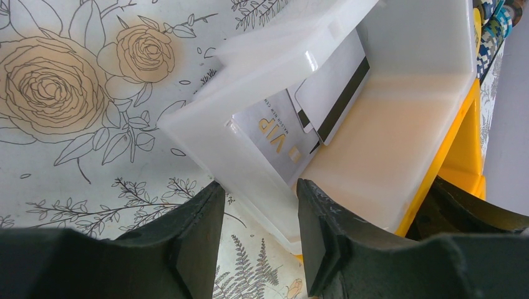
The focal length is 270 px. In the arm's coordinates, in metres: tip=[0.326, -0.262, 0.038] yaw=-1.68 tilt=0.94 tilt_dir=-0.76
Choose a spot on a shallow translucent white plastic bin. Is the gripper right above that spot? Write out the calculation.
Shallow translucent white plastic bin: at (368, 169)
Spot straight below the gripper: (261, 186)
Error right in the image: about 0.072 m
Error up in the image: about 0.003 m
Image right, in the arm's axes = (cos(yaw), sin(yaw)) = (cos(-1.68), sin(-1.68)) = (-0.109, -0.994)
Image up, in the arm's axes = (-sin(yaw), cos(yaw)) = (0.994, -0.109)
Move = error right * image right + error up * image up = 0.072 * (-0.109, -0.994) + 0.003 * (0.994, -0.109) = (-0.005, -0.072) m
Target = tip + move = (0.326, -0.262) + (-0.005, -0.072) = (0.321, -0.334) m
Distance to move = sqrt((-0.005)^2 + (-0.072)^2) = 0.072 m
Lined up (within 0.02 m)? 0.072 >= 0.02, so no
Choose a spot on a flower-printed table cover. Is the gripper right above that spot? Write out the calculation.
Flower-printed table cover: at (109, 61)
Spot straight below the gripper: (261, 186)
Error right in the image: about -0.065 m
Error up in the image: about 0.063 m
Image right, in the arm's axes = (cos(yaw), sin(yaw)) = (cos(-1.68), sin(-1.68)) = (-0.109, -0.994)
Image up, in the arm's axes = (-sin(yaw), cos(yaw)) = (0.994, -0.109)
Move = error right * image right + error up * image up = -0.065 * (-0.109, -0.994) + 0.063 * (0.994, -0.109) = (0.070, 0.058) m
Target = tip + move = (0.326, -0.262) + (0.070, 0.058) = (0.396, -0.204) m
Distance to move = sqrt(0.070^2 + 0.058^2) = 0.091 m
Lined up (within 0.02 m)? 0.091 >= 0.02, so no
